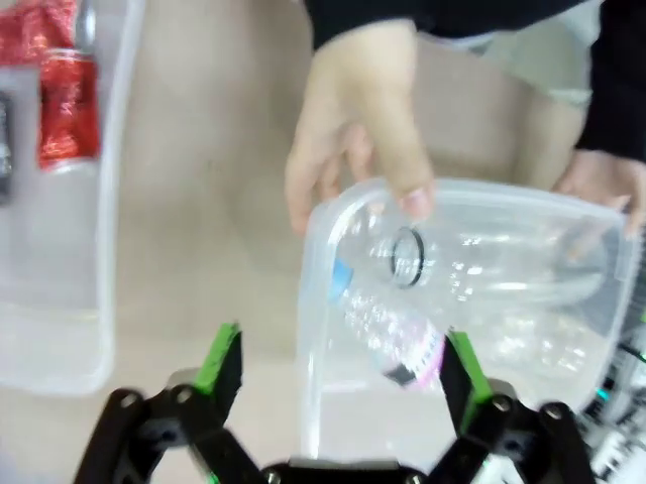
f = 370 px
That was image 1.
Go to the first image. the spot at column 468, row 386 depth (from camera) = 11.0 centimetres
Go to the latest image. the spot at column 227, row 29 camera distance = 28.9 centimetres
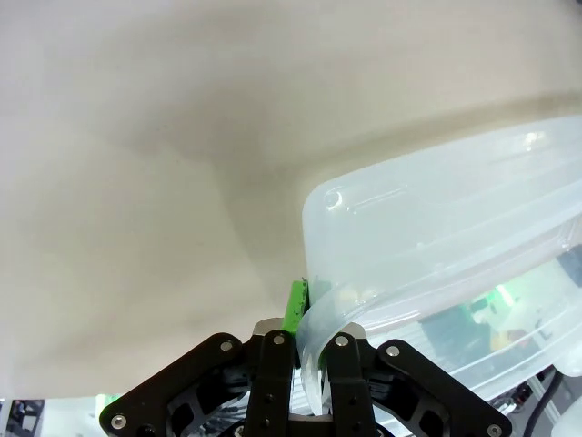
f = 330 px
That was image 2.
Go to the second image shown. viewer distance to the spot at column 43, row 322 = 21.2 centimetres
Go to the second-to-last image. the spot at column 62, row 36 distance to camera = 23.1 centimetres
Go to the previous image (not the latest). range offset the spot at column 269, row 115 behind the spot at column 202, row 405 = 22.6 centimetres
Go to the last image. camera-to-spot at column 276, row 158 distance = 17.8 centimetres
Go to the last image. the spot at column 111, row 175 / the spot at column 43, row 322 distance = 16.2 centimetres
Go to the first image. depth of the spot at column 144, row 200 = 31.0 centimetres
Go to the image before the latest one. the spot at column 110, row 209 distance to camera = 30.1 centimetres
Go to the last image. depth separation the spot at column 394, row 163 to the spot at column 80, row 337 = 3.4 centimetres
